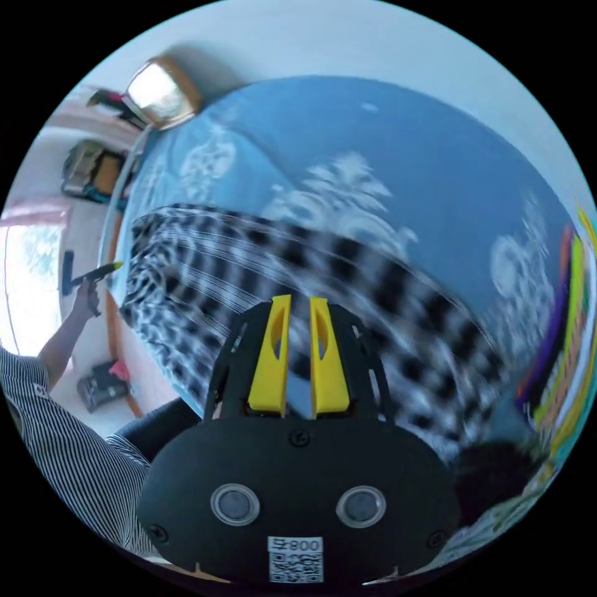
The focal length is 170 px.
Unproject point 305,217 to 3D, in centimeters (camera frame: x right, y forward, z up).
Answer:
(1.3, 26.8, 14.3)

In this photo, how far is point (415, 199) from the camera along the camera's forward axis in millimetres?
218

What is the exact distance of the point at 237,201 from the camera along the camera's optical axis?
1.036ft

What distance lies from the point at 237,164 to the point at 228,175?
0.033 meters

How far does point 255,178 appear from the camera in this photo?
30.4 cm

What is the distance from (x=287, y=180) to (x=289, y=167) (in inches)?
1.22

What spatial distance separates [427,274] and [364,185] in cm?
17.7

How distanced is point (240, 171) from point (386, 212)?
0.320 m

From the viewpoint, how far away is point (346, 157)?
24.4 centimetres

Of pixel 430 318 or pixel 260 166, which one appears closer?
pixel 430 318

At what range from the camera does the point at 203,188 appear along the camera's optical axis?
0.352 m

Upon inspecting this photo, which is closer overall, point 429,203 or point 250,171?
point 429,203

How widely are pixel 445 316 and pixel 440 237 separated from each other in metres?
0.126

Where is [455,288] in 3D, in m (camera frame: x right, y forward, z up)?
(0.251, 0.210, 0.025)

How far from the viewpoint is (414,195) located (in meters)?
0.218

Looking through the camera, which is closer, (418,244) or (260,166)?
(418,244)

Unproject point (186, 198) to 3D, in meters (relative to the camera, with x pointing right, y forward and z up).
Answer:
(-0.311, 0.373, 0.293)

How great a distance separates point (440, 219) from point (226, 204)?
0.411m

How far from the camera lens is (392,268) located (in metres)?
0.216

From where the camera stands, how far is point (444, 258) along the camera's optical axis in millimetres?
212

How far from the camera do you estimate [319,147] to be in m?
0.257
